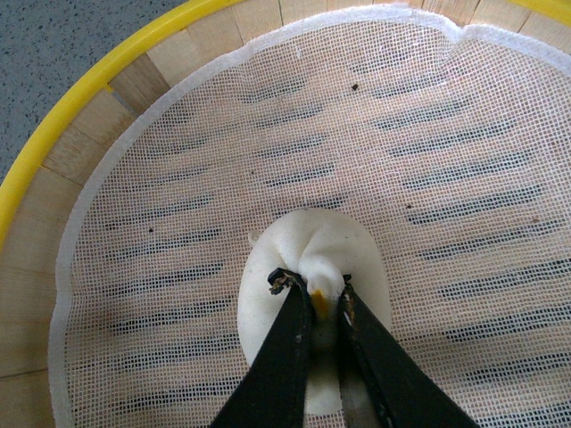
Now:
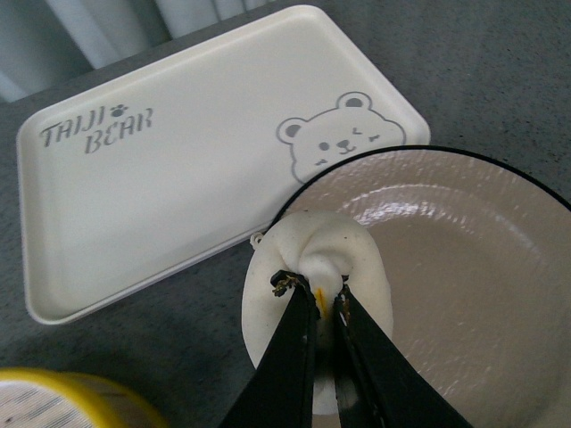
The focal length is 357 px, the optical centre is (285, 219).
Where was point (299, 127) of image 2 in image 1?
out of view
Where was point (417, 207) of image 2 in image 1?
out of view
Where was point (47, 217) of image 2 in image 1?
out of view
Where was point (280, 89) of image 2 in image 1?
out of view
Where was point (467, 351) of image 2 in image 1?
out of view
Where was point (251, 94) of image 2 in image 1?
out of view
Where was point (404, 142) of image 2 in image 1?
out of view
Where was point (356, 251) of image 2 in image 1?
moved
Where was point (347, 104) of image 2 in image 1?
out of view
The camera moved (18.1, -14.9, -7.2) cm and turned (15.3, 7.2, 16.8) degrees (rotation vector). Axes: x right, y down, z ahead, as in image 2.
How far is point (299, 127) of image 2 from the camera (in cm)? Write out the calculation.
Same point in image 1: out of view, so can't triangulate
Depth: about 36.0 cm
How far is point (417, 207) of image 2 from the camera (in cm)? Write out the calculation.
Same point in image 1: out of view, so can't triangulate
Depth: about 26.0 cm
